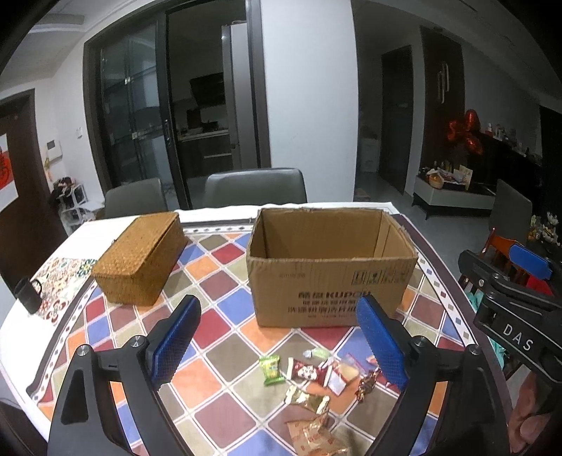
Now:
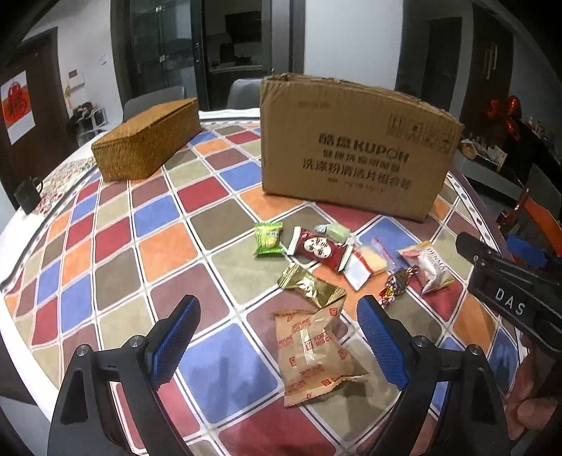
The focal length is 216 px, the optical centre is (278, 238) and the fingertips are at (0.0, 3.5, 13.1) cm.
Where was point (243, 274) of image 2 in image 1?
[259, 397]
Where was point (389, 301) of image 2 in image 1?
[361, 398]
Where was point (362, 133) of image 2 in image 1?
[332, 286]
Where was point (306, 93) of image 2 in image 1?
[285, 268]
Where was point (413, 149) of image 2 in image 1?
[374, 288]
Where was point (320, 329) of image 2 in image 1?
[316, 431]
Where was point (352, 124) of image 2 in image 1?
[324, 283]
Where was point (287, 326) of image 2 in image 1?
[296, 430]
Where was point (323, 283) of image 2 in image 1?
[314, 396]
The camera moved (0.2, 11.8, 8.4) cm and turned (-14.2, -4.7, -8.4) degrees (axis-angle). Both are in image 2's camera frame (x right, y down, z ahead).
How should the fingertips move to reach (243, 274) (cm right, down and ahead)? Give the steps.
Match in image 1: (259, 397)
Lens distortion: too large to triangulate
Depth by eye ≈ 20.8 cm
Right of the camera = (x − centre x) × depth / focal length = (243 − 278) × 20.8 / 216 = -3.4 cm
Down from the camera = (y − centre y) × depth / focal length = (274 − 238) × 20.8 / 216 = 3.5 cm
From the fingertips = (right, down, depth) − fingertips = (-3.4, 3.5, 20.8) − (0.0, 3.5, 13.1) = (-3.4, 0.0, 7.7) cm
Would the fingertips close on that exact spot? no
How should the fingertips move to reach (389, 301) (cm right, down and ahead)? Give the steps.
Match in image 1: (361, 398)
Lens distortion: too large to triangulate
Depth by eye ≈ 17.7 cm
Right of the camera ≈ 10.4 cm
Down from the camera ≈ 5.9 cm
From the fingertips = (right, down, depth) − fingertips = (10.4, 5.9, 17.7) − (0.0, 3.5, 13.1) = (10.4, 2.4, 4.6) cm
Would the fingertips close on that exact spot? no
